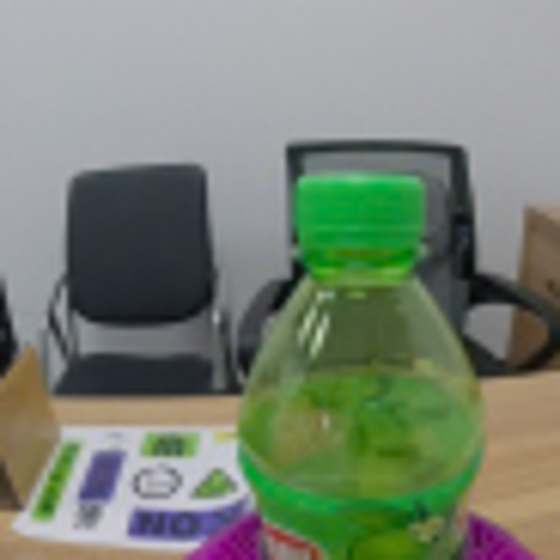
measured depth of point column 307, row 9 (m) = 1.37
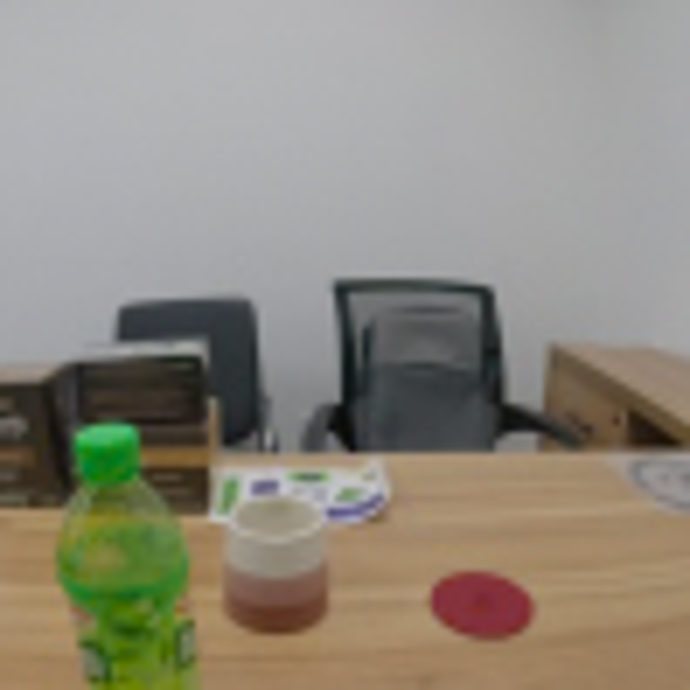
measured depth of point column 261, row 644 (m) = 0.40
